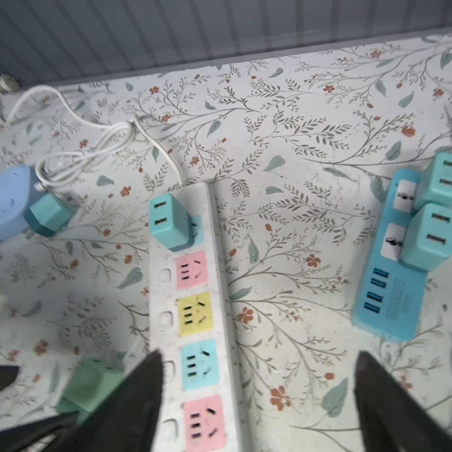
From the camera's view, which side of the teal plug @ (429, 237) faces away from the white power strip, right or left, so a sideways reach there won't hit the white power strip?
right
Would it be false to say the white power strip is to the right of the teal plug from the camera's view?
yes
